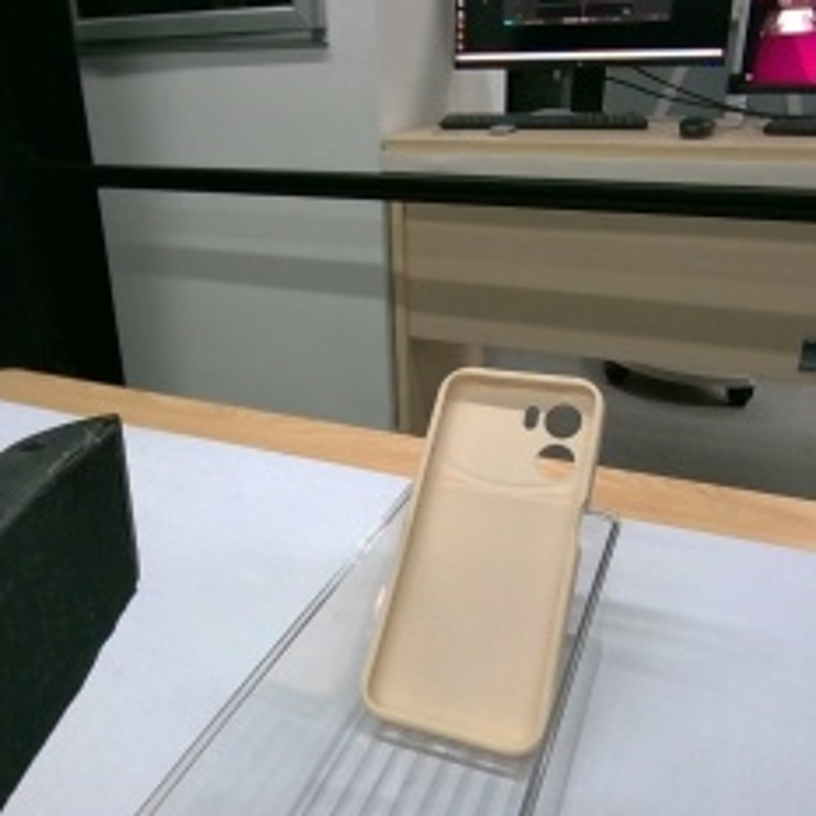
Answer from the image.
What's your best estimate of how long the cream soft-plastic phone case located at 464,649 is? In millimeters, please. Judging from the image, the cream soft-plastic phone case located at 464,649 is about 169 mm long.
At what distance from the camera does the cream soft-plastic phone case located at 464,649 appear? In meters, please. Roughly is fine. Measured from the camera, the cream soft-plastic phone case located at 464,649 is 0.32 m away.
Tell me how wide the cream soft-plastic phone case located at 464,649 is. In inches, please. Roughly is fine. To grasp the cream soft-plastic phone case located at 464,649, the gripper must open about 3 in.
